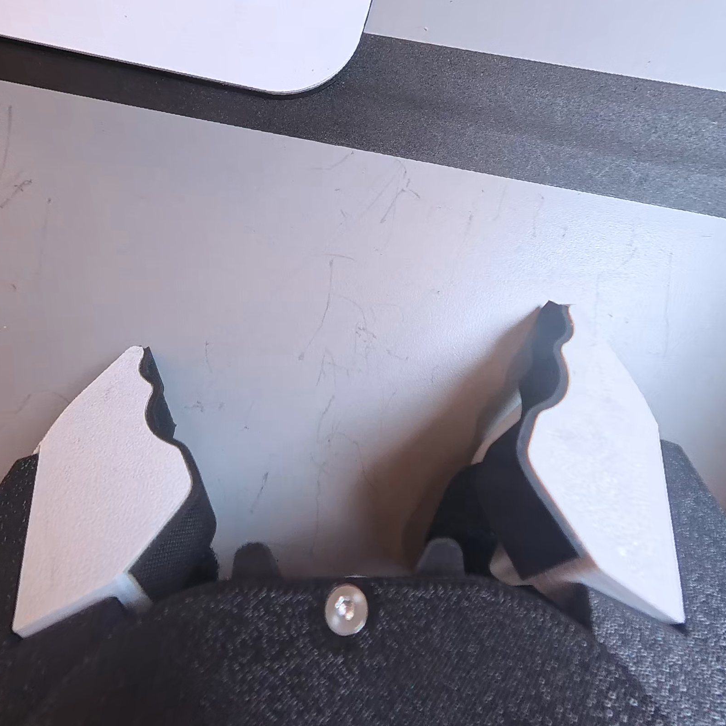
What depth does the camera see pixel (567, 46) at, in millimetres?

Approximately 133 millimetres.

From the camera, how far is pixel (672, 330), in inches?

It's roughly 5 inches from the lens.

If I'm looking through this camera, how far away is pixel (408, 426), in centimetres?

The depth is 13 centimetres.

